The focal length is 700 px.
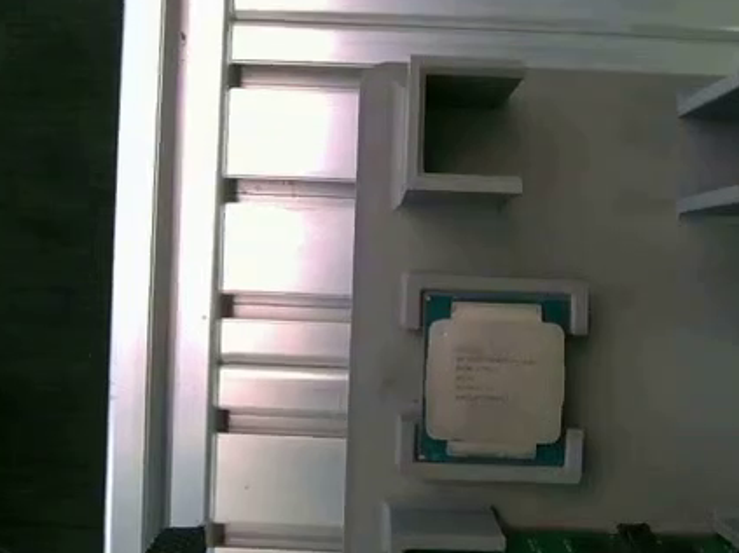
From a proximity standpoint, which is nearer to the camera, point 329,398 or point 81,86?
point 329,398

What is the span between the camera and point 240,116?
285mm

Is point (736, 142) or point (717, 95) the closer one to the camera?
point (717, 95)

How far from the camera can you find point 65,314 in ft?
3.704

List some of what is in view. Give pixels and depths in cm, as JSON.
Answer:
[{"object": "green memory stick", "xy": [544, 552], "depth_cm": 22.2}]

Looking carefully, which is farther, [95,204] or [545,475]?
[95,204]

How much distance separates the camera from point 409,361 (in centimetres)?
23.2

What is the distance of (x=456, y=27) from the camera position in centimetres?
28.4

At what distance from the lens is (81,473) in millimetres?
1131

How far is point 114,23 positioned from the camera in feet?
3.699

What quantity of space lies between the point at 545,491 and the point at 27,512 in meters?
1.133

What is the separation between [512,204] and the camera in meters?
0.237

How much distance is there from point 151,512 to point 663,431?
0.649ft

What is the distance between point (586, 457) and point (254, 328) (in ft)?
0.448

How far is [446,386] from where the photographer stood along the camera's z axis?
0.714 ft

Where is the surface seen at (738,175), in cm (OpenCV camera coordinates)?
(12.7, -3.5, 23.8)

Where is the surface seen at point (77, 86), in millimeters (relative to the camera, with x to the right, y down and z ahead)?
(-481, -314, 1129)
